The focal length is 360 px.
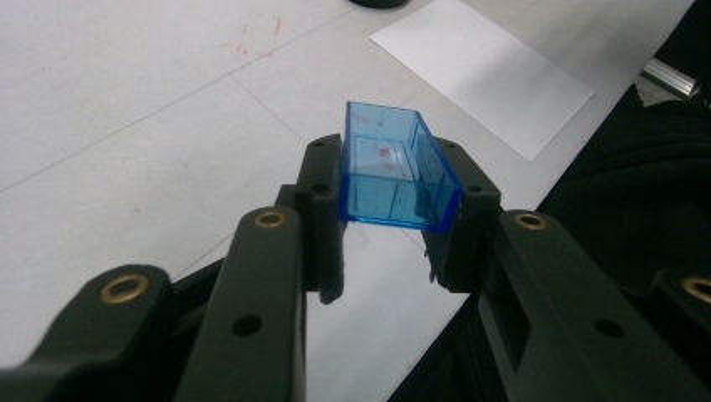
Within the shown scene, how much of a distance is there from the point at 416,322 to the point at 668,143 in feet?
0.700

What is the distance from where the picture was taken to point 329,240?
3.39 inches

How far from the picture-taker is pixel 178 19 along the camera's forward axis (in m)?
0.253

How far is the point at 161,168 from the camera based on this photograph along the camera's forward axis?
0.194 metres

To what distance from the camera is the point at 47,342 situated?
1.90 inches

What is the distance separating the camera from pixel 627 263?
0.214 meters

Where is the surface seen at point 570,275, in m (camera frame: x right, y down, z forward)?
(0.038, 0.013, 0.063)

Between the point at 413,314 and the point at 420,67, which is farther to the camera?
the point at 420,67

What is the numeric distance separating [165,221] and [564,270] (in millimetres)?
175

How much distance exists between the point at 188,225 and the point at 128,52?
13.3cm

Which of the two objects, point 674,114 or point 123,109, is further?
point 674,114

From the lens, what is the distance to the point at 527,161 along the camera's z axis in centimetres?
23.7

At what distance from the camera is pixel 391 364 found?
0.164 metres

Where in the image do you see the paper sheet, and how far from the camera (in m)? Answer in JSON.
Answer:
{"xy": [487, 67], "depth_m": 0.275}

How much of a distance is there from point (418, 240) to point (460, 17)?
210 mm

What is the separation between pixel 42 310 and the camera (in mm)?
153

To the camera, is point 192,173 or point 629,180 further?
point 629,180

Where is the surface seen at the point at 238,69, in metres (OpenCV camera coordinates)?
(-0.076, -0.086, 0.238)

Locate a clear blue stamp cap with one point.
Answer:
(396, 170)
